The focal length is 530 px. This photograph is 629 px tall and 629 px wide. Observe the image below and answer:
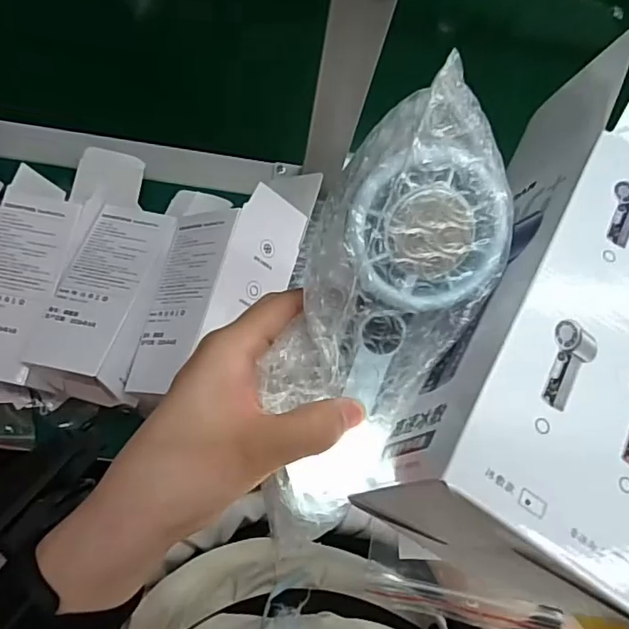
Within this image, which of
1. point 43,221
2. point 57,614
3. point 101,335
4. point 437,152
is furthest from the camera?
point 43,221

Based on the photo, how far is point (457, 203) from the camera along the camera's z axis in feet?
0.599

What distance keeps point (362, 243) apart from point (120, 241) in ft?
1.100

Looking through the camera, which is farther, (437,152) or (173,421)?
(173,421)

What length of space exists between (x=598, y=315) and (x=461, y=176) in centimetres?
6.4

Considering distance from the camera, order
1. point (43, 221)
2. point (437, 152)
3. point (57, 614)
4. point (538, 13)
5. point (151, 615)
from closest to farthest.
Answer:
point (437, 152) < point (57, 614) < point (151, 615) < point (43, 221) < point (538, 13)

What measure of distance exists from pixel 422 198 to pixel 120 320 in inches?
12.17

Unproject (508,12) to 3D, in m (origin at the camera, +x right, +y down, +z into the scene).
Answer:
(0.293, -0.457, 0.835)

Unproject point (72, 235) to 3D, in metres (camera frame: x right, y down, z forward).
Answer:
(-0.210, -0.068, 0.457)

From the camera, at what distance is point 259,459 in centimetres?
19.0

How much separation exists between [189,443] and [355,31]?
266 millimetres

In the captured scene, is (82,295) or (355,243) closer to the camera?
(355,243)

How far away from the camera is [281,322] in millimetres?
217

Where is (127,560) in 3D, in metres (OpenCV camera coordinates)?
(-0.069, 0.090, 0.191)

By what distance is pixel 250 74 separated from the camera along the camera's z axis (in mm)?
853

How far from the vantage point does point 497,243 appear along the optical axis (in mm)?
194

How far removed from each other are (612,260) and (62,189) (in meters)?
0.503

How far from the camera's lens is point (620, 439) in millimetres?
161

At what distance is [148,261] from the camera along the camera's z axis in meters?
0.453

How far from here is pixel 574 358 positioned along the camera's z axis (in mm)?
168

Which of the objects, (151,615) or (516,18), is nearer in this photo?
(151,615)

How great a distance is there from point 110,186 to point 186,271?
0.150 meters

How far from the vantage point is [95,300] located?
43.2 cm
